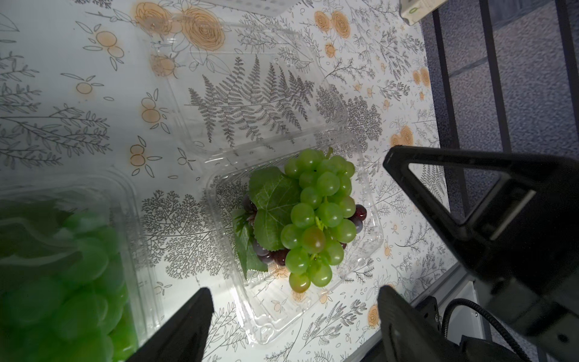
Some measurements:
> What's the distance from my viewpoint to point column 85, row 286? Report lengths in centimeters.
Point column 85, row 286 sits about 10.1 cm away.
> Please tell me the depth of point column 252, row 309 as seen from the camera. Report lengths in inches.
I'd estimate 8.0 in.
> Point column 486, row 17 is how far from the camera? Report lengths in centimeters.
42.6 cm or so.
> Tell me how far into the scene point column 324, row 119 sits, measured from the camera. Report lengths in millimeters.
Depth: 278 mm.
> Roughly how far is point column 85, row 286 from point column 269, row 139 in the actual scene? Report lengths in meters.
It comes to 0.177 m.
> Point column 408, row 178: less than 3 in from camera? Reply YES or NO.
NO
